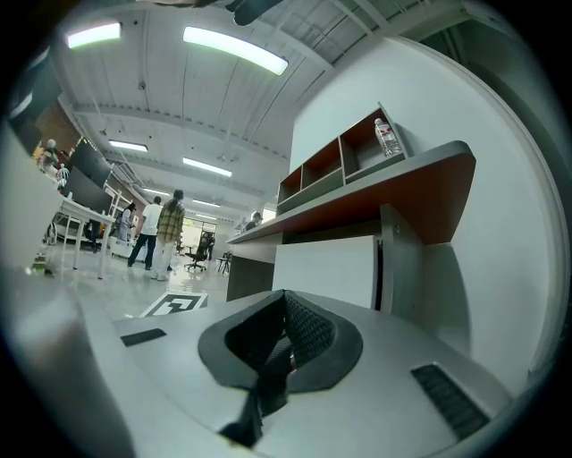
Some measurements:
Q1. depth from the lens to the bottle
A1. 1.2ft

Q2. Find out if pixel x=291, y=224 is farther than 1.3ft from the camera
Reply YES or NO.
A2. NO

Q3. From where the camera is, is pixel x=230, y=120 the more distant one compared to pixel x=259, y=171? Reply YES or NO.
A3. NO

